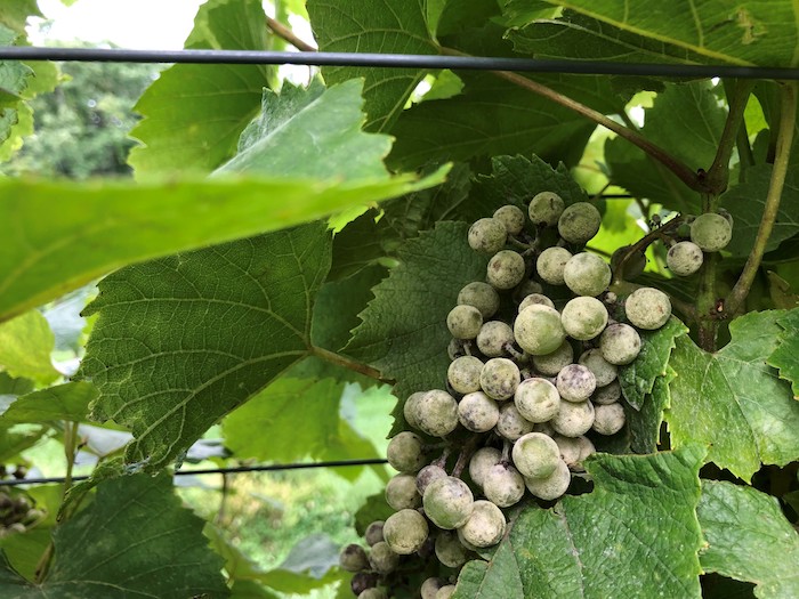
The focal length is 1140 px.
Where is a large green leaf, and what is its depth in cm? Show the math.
Pixel: (201, 336)
Edge pixels: (96, 418), (329, 233)
Span in the image = sqrt((329 - 96)^2 + (418 - 233)^2) = 298 px
Actual span: about 9.1 cm
Depth = focal length * actual span / span in the image = 1140 * 9.1 / 298 = 34.8 cm
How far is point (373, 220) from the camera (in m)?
0.40
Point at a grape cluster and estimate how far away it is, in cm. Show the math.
Pixel: (508, 397)
Edge pixels: (392, 596), (600, 219)
Span in the image = sqrt((600 - 392)^2 + (596 - 219)^2) = 431 px
Actual span: about 11.8 cm
Depth = focal length * actual span / span in the image = 1140 * 11.8 / 431 = 31.2 cm
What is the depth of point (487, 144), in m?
0.44
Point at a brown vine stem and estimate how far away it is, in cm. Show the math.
Pixel: (349, 364)
Edge pixels: (311, 348), (394, 382)
Span in the image = sqrt((394 - 311)^2 + (382 - 348)^2) = 90 px
Actual span: about 3.0 cm
Depth = focal length * actual span / span in the image = 1140 * 3.0 / 90 = 38.0 cm
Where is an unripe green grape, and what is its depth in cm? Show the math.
Pixel: (539, 330)
Edge pixels: (518, 315), (559, 345)
Span in the image = sqrt((559 - 518)^2 + (345 - 315)^2) = 51 px
Actual span: about 1.4 cm
Depth = focal length * actual span / span in the image = 1140 * 1.4 / 51 = 31.3 cm
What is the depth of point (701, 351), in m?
0.31
